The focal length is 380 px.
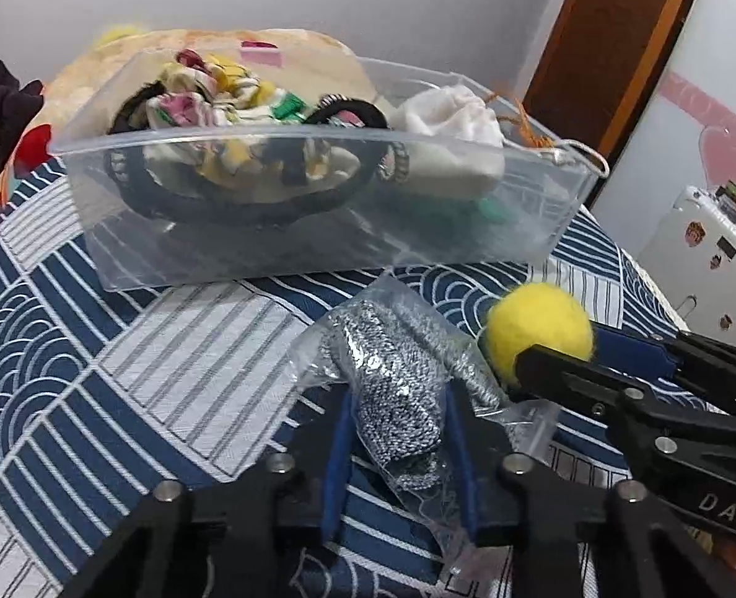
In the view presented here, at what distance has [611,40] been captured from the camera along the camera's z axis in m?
1.310

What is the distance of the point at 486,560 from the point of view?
3.96 inches

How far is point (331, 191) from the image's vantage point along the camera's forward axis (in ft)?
0.470

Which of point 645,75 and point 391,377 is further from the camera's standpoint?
point 645,75

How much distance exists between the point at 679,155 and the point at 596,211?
408 millimetres

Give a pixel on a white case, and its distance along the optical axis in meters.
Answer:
(710, 266), 0.545 meters

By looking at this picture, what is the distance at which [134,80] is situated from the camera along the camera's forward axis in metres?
0.171

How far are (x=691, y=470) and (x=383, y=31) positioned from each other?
6.022 feet

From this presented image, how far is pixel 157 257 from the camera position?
139 mm

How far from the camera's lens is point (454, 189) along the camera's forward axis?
161mm

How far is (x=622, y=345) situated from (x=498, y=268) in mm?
90

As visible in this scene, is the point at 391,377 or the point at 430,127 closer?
the point at 391,377

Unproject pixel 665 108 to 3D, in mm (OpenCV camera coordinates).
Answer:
(954, -630, 840)

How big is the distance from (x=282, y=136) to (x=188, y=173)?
35mm

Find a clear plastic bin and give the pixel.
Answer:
(301, 248)

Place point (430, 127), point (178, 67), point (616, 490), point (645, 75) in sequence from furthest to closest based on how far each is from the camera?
point (645, 75) > point (430, 127) > point (178, 67) > point (616, 490)

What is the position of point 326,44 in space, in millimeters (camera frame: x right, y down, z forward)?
(-107, -573, 721)

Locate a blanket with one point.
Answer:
[301,50]

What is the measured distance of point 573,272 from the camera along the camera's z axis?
0.234 meters

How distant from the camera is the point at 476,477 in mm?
76
